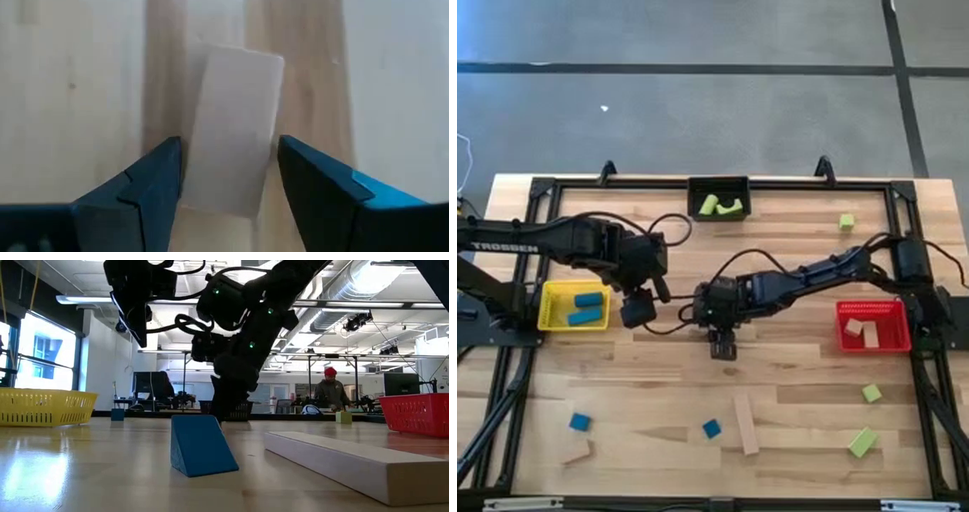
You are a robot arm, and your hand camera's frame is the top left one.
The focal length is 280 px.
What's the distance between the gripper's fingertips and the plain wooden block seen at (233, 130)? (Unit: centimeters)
It measures 0.7 cm.
